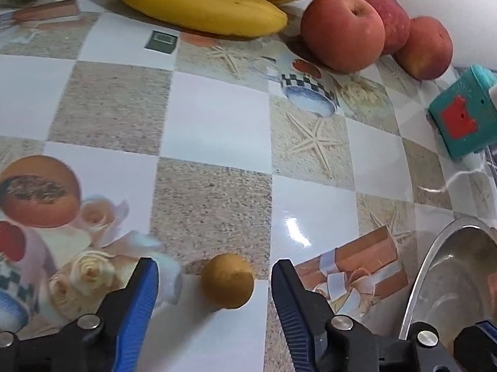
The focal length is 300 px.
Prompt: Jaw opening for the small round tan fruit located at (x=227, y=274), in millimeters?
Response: approximately 25 mm

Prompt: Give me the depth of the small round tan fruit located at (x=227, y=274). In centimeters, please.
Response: approximately 13.3 cm

